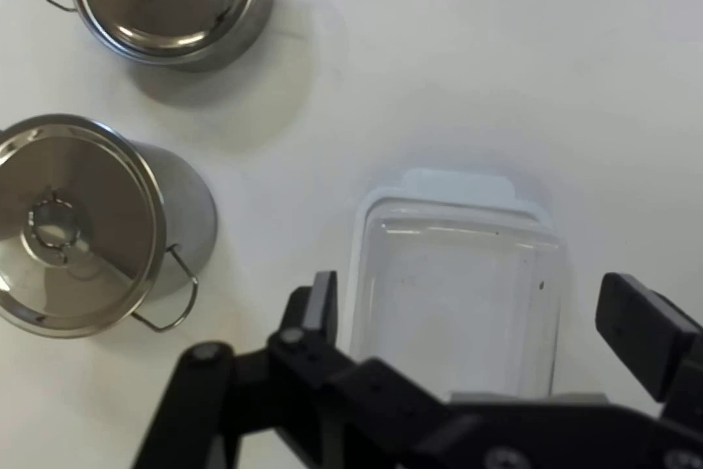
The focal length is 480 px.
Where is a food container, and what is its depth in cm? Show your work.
Position in the image: (441, 260)
Edge pixels: (348, 271), (564, 299)
Size in the image = sqrt((564 - 348)^2 + (299 - 271)^2) = 218 px
True size: about 12.4 cm
Depth = focal length * true size / size in the image = 480 * 12.4 / 218 = 27.3 cm
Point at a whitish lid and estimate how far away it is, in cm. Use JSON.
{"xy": [457, 184], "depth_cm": 27.3}
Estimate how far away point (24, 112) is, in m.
0.297
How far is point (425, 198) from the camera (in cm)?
27.5
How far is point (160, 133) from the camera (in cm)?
28.9
